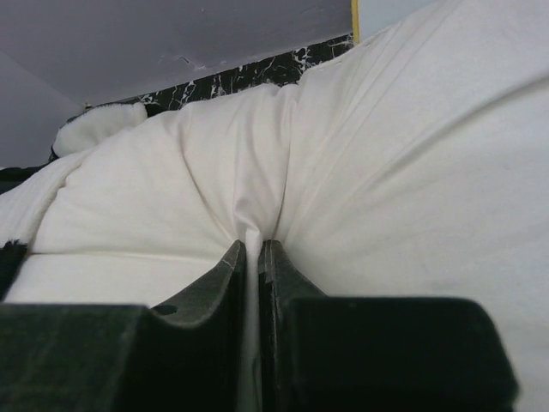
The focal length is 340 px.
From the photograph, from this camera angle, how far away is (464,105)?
0.15m

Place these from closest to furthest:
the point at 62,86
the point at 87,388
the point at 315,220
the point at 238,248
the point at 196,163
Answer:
the point at 87,388 → the point at 238,248 → the point at 315,220 → the point at 196,163 → the point at 62,86

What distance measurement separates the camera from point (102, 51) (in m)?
0.61

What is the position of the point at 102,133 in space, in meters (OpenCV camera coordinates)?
(-0.135, -0.059, 0.262)

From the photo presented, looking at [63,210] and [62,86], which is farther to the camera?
[62,86]

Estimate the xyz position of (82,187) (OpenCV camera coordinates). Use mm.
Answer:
(-118, -13, 205)

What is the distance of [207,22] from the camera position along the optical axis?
0.50 m

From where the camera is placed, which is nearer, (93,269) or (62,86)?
(93,269)

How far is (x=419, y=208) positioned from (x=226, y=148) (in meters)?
0.10

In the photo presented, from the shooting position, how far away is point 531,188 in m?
0.14

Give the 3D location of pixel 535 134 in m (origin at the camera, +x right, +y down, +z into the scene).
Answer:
(0.111, -0.032, 0.143)

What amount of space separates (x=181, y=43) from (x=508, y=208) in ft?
1.81

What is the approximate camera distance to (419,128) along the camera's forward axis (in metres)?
0.16

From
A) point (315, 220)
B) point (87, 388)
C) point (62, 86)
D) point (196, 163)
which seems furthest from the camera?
point (62, 86)

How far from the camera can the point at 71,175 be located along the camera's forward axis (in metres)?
0.21

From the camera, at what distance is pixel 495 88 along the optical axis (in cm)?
15.1

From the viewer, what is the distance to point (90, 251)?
0.19 metres

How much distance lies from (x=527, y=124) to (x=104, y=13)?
0.60 meters

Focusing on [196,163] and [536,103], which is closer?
[536,103]

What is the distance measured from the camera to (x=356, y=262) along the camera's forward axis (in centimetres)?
15.2

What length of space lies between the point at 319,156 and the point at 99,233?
0.13 metres

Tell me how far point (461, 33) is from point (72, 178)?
9.25 inches

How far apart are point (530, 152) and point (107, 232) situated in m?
0.21
